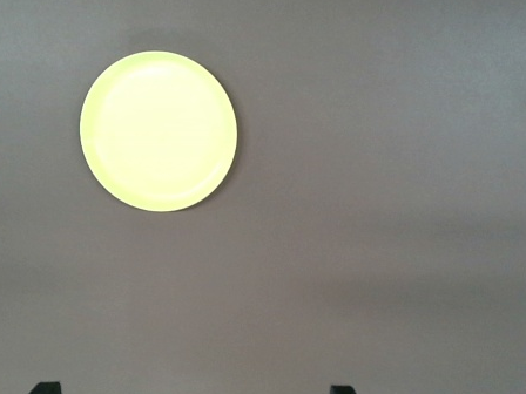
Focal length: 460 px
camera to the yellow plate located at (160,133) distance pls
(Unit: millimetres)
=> approximately 544 millimetres
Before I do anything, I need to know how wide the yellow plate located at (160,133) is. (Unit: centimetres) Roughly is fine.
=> approximately 19 centimetres
